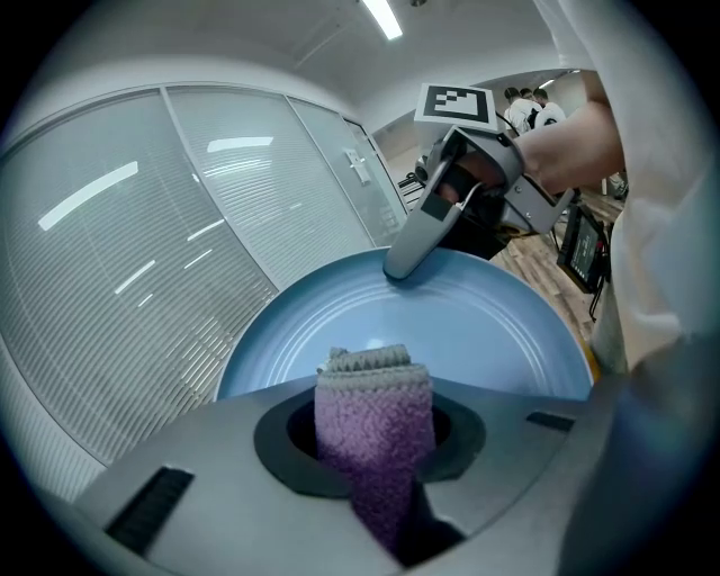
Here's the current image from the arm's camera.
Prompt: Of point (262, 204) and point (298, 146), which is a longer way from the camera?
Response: point (298, 146)

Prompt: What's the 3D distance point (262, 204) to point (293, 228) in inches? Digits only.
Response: 8.7

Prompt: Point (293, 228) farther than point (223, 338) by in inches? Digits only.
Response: 14.8

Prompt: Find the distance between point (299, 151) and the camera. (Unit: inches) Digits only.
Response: 42.0

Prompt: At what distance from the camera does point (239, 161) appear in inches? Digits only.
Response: 26.7

